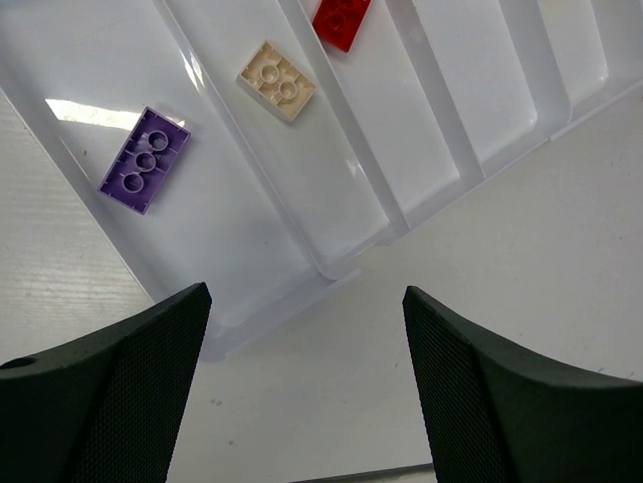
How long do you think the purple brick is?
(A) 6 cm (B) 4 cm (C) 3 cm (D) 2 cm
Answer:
A
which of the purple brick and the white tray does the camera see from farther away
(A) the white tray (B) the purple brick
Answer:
A
